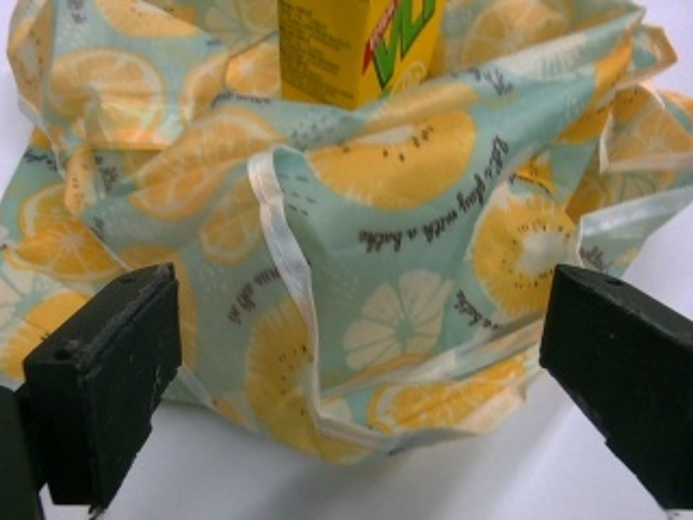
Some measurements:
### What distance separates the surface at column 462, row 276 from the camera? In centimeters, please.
I'd say 17.0 centimeters.

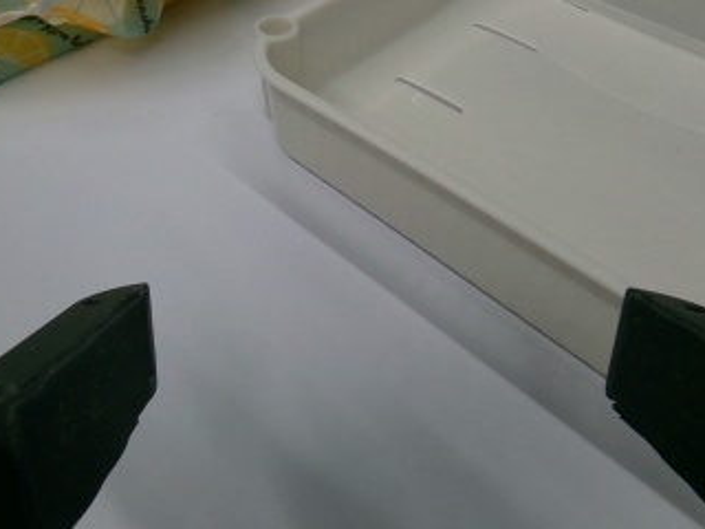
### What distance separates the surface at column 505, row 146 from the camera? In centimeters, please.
I'd say 19.8 centimeters.

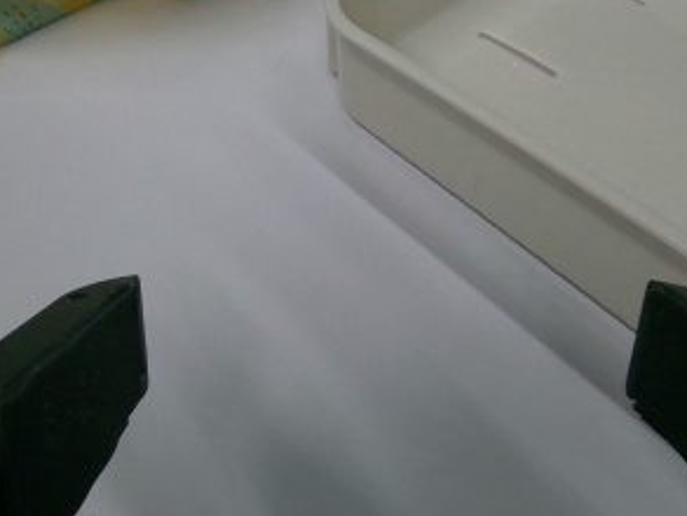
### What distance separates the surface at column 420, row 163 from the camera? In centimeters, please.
I'd say 16.1 centimeters.

